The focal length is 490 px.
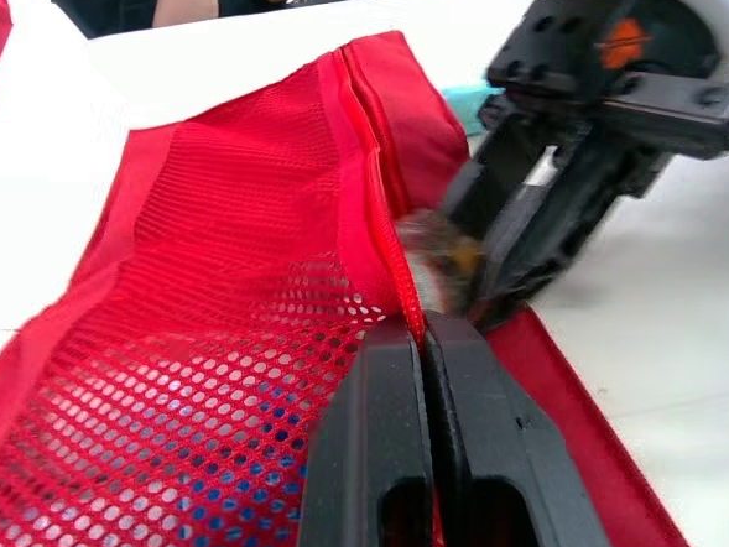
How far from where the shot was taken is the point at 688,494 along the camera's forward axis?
0.348ft

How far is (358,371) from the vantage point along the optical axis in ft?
0.230

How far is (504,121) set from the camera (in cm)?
16.0

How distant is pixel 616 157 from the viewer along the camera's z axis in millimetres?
131

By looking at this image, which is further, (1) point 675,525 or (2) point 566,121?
(2) point 566,121

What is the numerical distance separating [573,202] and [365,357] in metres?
0.087

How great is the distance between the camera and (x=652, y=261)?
6.36 inches

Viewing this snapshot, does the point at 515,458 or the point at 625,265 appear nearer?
the point at 515,458

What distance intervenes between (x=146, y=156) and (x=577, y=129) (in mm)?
202

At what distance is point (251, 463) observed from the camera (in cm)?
9.8

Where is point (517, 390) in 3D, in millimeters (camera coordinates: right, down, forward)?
(21, 16, 67)

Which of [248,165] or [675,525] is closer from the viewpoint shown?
[675,525]

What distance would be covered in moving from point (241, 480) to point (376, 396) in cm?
4.8

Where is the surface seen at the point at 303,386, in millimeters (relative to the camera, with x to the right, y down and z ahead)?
(-14, 26, 111)

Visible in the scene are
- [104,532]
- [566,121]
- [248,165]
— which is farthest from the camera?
[248,165]

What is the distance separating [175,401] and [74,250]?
117mm

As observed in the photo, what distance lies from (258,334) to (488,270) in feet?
0.218

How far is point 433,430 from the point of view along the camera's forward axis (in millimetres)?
67

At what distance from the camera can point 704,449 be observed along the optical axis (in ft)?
0.374

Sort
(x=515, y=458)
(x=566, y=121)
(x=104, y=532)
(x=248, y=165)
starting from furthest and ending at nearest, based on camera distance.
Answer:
(x=248, y=165) > (x=566, y=121) > (x=104, y=532) > (x=515, y=458)

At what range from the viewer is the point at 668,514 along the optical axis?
104 millimetres

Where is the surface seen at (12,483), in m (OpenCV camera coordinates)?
(-0.082, 0.049, 0.112)
